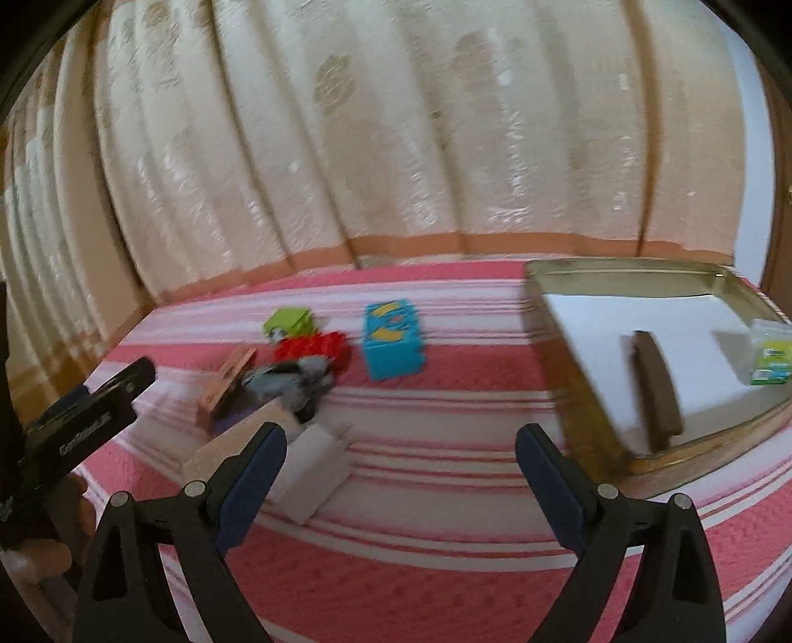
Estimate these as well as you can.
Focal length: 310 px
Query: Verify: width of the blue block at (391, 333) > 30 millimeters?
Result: Yes
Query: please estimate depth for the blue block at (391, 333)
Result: Maybe 22.2 centimeters.
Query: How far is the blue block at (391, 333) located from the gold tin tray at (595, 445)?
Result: Roughly 15.5 centimeters in a straight line.
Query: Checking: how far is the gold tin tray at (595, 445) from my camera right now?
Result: 11.4 centimeters or so.
